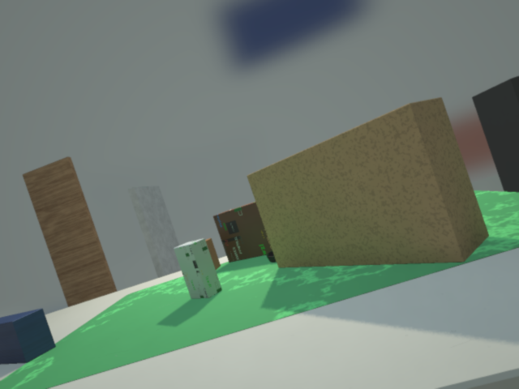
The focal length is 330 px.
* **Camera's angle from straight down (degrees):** 90
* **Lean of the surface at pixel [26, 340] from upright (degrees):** 0
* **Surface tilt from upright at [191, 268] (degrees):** 0
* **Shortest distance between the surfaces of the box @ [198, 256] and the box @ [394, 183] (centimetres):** 8.4
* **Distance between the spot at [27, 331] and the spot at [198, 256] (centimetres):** 24.6
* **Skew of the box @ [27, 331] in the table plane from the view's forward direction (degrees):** 60
